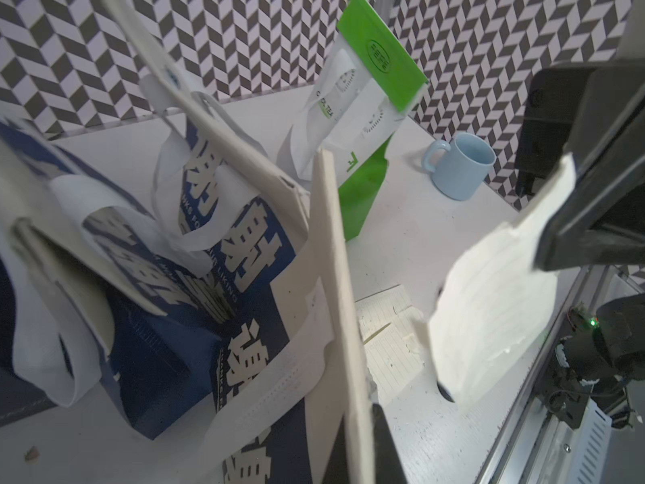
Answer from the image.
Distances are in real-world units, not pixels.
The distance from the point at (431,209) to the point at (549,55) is 33.6 centimetres.
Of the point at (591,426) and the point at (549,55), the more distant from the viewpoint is the point at (549,55).
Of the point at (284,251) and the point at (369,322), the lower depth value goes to the point at (284,251).
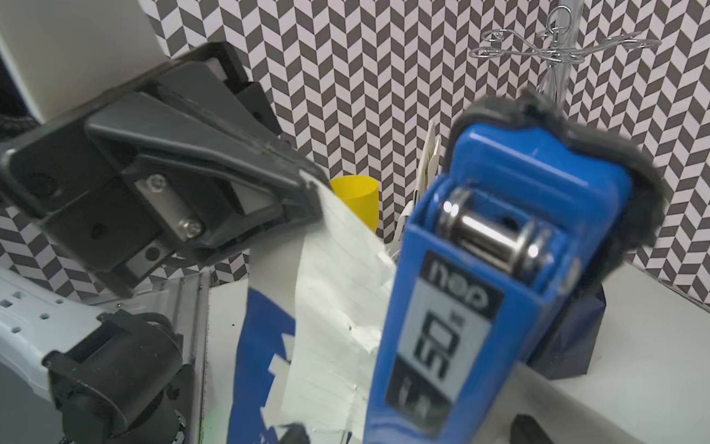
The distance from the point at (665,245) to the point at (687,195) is 8.5 centimetres.
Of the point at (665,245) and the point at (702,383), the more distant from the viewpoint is the point at (665,245).
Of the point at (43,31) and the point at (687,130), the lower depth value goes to the point at (43,31).
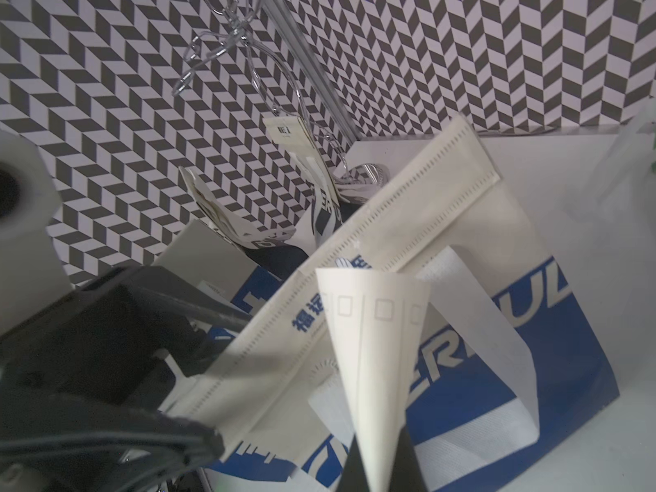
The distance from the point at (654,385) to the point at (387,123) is 60.5 centimetres.
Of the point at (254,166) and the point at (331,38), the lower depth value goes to the point at (331,38).
